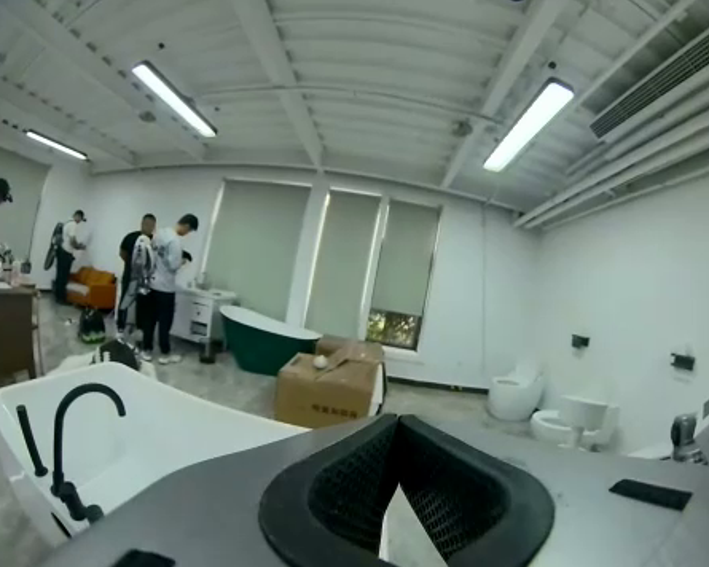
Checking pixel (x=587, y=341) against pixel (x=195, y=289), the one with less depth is pixel (x=587, y=341).
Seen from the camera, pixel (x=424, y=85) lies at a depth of 1.56 meters.
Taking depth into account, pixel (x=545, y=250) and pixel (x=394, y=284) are 2.12 meters apart.
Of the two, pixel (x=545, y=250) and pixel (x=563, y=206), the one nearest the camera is pixel (x=563, y=206).
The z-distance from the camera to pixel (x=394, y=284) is 3.13 meters.
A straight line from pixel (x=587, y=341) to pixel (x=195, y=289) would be 4.60 meters long.
